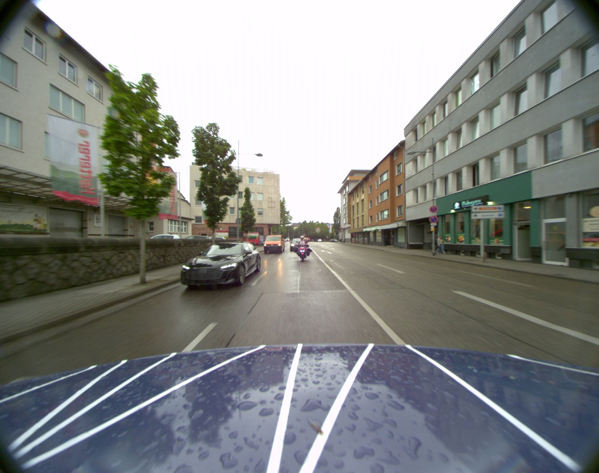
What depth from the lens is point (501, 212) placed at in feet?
40.9

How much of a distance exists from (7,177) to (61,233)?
7.71 m

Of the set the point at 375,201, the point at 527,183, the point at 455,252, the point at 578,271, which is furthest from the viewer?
the point at 375,201

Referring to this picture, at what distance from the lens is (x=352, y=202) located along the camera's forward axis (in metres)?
52.7

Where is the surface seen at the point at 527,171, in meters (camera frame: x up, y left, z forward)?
(3.73, -12.57, 11.66)

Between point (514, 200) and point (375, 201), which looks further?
point (375, 201)

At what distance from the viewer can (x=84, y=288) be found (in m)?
6.92

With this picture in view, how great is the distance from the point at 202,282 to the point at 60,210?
69.8 feet

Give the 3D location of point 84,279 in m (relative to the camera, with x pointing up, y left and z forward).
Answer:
(-1.35, 7.13, 6.93)

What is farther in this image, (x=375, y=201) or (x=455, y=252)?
(x=375, y=201)

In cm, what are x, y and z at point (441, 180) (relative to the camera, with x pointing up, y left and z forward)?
(530, -1276, 1900)

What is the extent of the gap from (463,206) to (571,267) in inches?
214

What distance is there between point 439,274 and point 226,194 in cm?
1169

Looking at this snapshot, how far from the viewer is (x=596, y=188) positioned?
8891 millimetres

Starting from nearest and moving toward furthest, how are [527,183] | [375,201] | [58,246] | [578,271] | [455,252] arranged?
[58,246] → [578,271] → [527,183] → [455,252] → [375,201]

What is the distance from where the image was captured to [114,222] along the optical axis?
75.3 feet

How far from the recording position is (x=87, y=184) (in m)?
8.03

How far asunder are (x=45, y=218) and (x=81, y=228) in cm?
333

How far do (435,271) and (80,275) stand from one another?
13.8 metres

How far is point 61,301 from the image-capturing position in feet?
18.6

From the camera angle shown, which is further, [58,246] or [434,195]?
[434,195]

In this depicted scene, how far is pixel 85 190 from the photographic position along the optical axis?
7986mm

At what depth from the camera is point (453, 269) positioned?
10.8 metres
